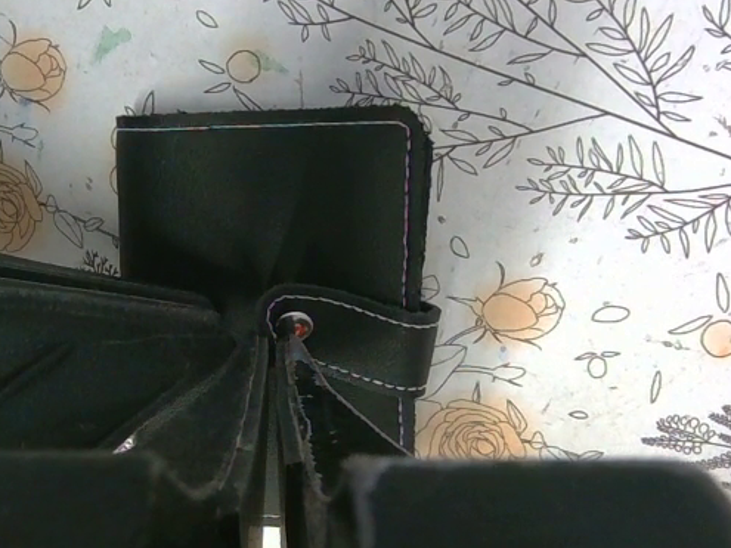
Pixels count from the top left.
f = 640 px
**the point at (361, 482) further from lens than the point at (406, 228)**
No.

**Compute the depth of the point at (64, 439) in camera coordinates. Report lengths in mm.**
Around 126 millimetres.

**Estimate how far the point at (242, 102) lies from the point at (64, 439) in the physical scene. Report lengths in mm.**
Around 89 millimetres.

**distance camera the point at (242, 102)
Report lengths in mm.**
Around 157 millimetres.

